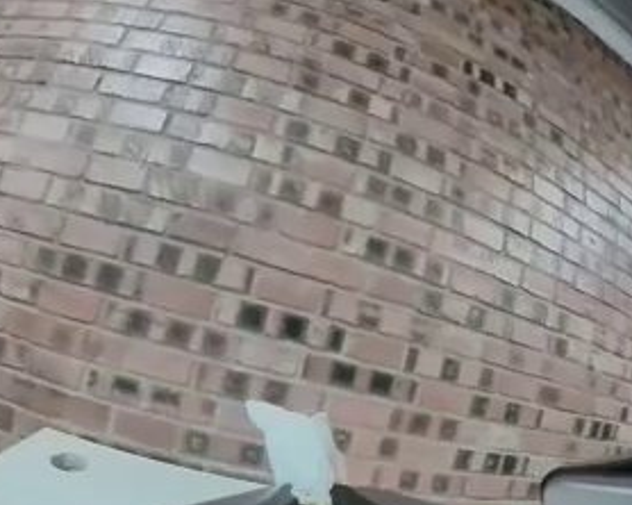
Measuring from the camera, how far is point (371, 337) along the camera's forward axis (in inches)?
24.04

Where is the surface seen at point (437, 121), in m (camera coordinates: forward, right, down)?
(0.738, 0.266, -0.295)

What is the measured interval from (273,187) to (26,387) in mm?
576

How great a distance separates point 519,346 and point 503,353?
0.050 meters

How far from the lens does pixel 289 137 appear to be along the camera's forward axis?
0.654m

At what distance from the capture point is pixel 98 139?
578 millimetres

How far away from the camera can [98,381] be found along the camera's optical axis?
0.494 meters

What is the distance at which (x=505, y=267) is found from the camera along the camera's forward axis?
0.707 meters

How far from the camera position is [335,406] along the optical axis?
1.873 ft

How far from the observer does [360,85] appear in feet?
2.344

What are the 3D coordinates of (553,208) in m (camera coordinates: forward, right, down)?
(0.775, 0.590, -0.129)

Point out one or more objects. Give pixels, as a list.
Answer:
- crumpled white tissue [296,449]

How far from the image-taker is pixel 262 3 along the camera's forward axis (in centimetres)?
71.2

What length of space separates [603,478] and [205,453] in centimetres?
56.7

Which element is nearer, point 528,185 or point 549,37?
point 528,185

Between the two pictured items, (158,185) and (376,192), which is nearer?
(158,185)

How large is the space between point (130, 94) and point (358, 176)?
18.45 inches

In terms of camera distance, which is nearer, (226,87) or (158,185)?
(158,185)
